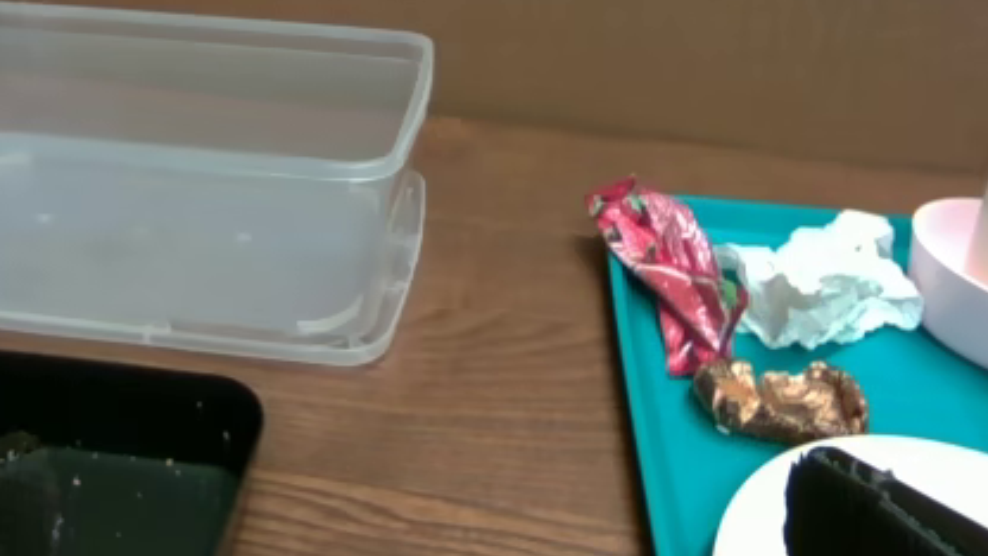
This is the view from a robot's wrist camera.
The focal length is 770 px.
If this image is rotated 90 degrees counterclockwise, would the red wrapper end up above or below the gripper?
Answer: Above
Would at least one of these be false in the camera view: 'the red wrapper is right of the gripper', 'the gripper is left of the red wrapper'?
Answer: No
